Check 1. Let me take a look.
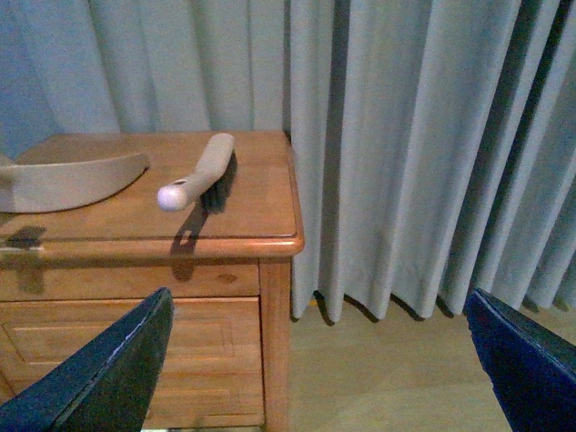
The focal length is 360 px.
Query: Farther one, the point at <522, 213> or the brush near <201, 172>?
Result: the point at <522, 213>
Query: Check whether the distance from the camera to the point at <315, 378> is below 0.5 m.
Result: nope
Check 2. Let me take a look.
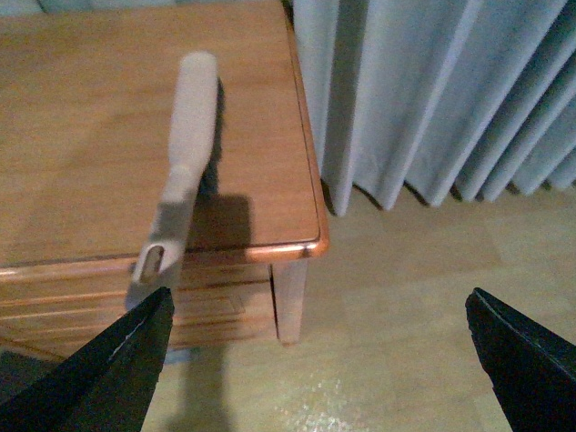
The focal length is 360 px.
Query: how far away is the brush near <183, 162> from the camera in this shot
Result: approx. 0.285 m
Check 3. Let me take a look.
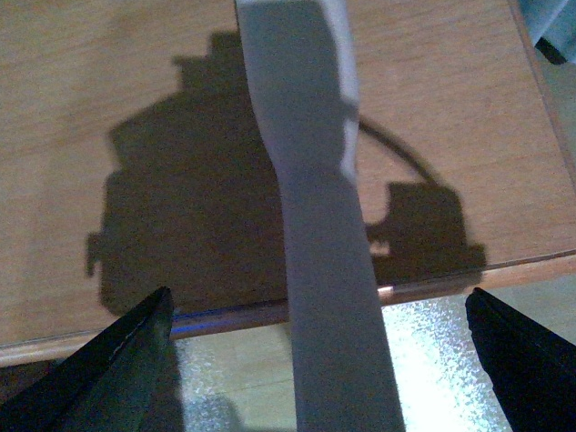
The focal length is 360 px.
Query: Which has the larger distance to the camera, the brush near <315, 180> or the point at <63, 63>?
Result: the point at <63, 63>
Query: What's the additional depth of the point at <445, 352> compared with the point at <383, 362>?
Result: approx. 0.497 m
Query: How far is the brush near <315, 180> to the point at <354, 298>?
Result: approx. 0.038 m
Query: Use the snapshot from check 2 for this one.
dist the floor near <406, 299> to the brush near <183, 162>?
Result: approx. 0.642 m
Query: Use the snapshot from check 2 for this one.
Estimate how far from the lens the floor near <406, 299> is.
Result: approx. 0.782 m
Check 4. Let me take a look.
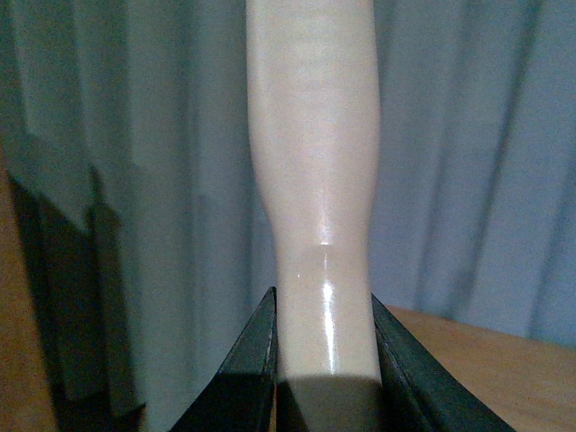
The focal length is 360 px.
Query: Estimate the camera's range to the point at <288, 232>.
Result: approx. 0.088 m
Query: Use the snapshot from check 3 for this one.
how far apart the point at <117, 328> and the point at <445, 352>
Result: approx. 0.620 m
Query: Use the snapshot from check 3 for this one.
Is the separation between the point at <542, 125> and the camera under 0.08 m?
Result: nope
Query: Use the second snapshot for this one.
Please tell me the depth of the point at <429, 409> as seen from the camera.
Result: approx. 0.659 m
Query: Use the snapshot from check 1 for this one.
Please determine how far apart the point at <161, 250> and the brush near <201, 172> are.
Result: approx. 0.101 m
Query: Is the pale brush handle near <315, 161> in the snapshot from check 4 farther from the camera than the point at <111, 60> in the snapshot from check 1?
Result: nope
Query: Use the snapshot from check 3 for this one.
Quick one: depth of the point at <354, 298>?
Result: approx. 0.095 m
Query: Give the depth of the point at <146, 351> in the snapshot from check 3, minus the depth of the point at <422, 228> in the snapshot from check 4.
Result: -0.544 m
